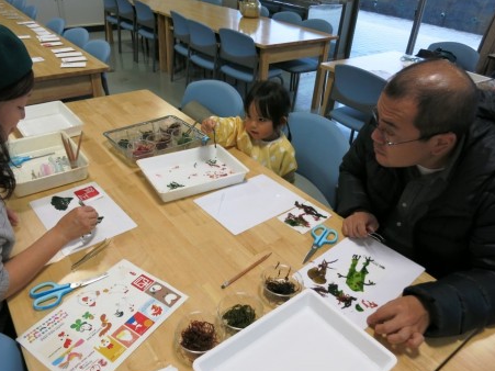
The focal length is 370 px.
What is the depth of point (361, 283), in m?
1.032
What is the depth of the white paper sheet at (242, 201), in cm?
129.4
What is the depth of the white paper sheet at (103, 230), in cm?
119.3
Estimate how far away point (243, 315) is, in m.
0.889
